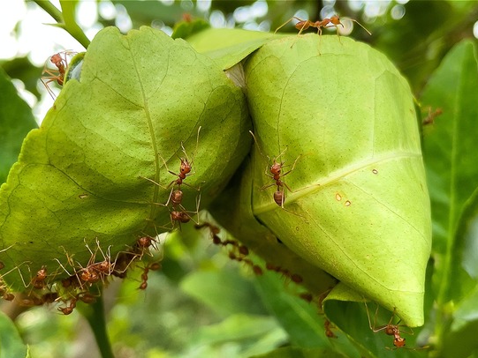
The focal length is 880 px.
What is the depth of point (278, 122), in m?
0.14
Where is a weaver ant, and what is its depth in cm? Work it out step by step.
Position in the image: (320, 25)
Endpoints: (275, 30), (369, 31)
Size in the image = √((369 − 275)² + (31 − 30)²) = 94 px
Physical size ≈ 1.7 cm
Depth = focal length × physical size / size in the image = 880 × 1.7 / 94 = 15.9 cm
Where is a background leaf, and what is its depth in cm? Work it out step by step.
Position in the image: (454, 153)
Endpoints: (442, 303), (461, 42)
Size in the image = √((461 − 442)² + (303 − 42)²) = 262 px
Physical size ≈ 5.5 cm
Depth = focal length × physical size / size in the image = 880 × 5.5 / 262 = 18.5 cm
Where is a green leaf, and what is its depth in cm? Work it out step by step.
Position in the image: (343, 164)
Endpoints: (292, 37), (412, 325)
Size in the image = √((412 − 292)² + (325 − 37)²) = 312 px
Physical size ≈ 4.8 cm
Depth = focal length × physical size / size in the image = 880 × 4.8 / 312 = 13.5 cm
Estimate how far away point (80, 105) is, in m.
0.12
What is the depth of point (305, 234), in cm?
13.6
